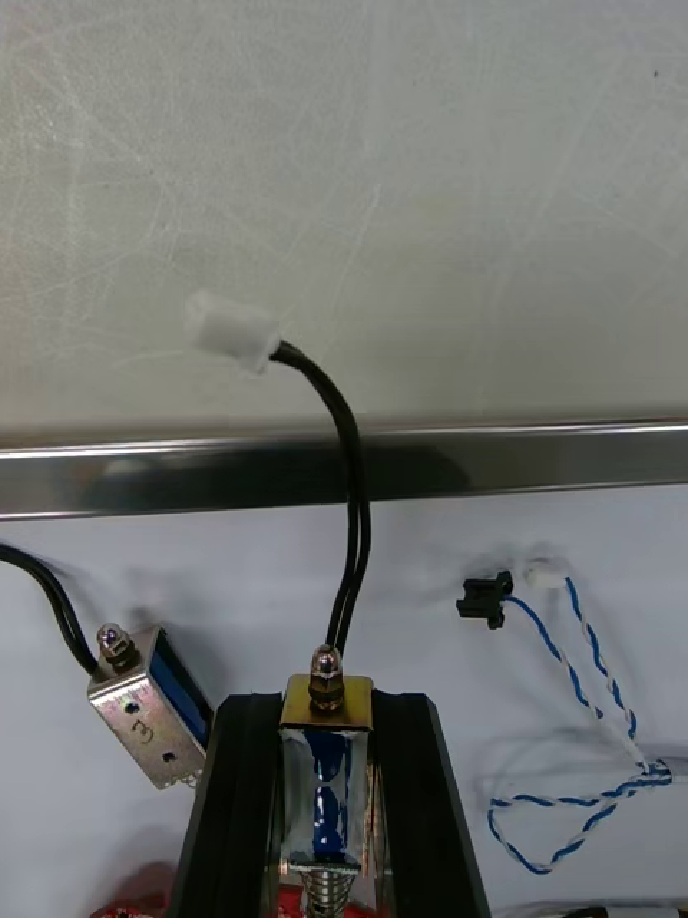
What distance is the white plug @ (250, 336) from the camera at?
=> The camera is 11.0 centimeters from the white plug @ (250, 336).
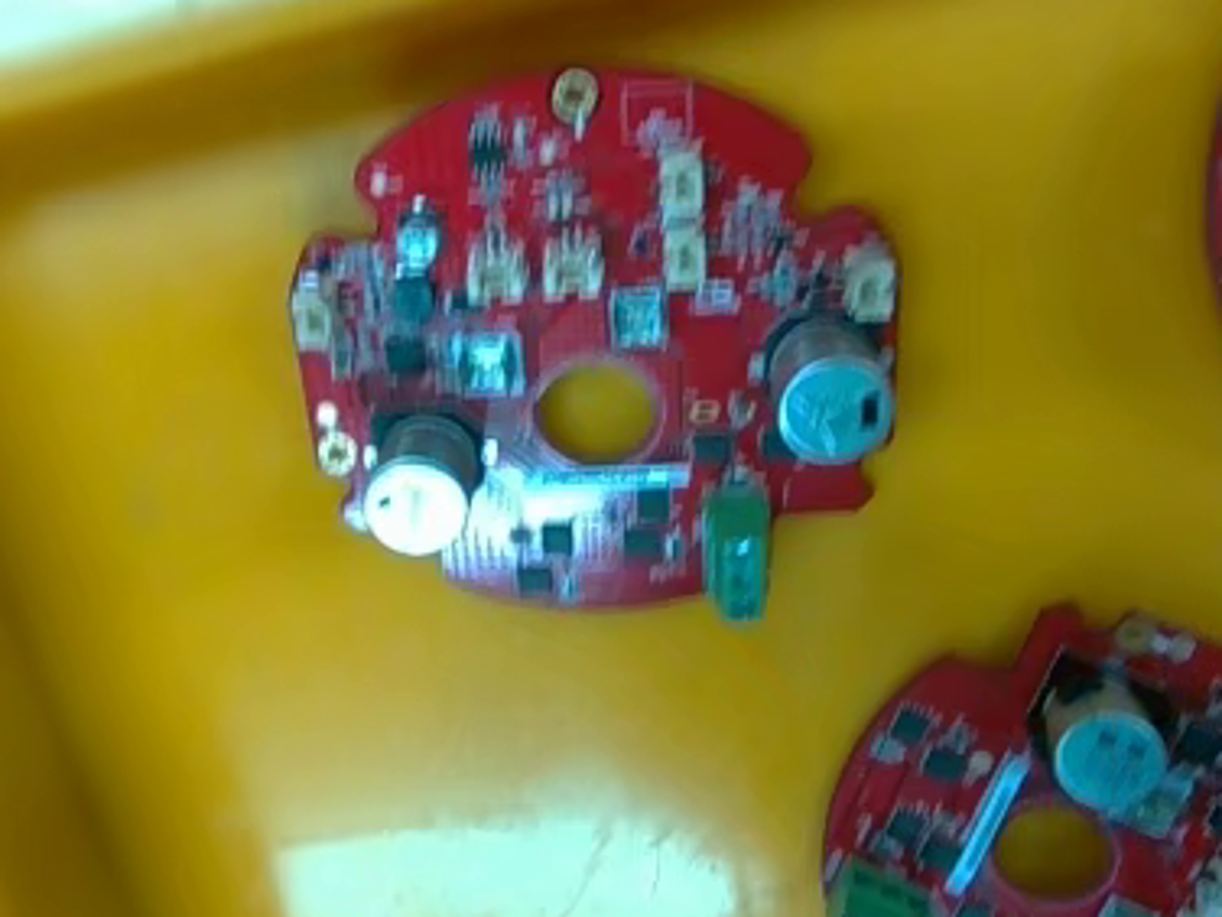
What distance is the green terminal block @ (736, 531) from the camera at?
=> The camera is 19.6 centimeters from the green terminal block @ (736, 531).
